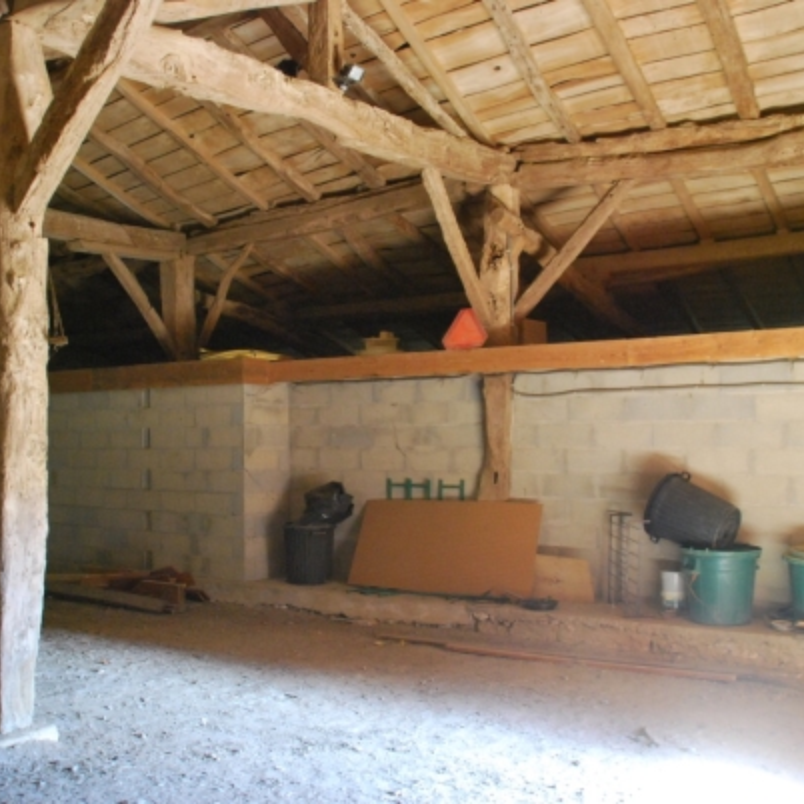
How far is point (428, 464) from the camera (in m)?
6.367
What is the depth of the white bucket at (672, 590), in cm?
522.3
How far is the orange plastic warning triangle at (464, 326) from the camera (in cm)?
619.9
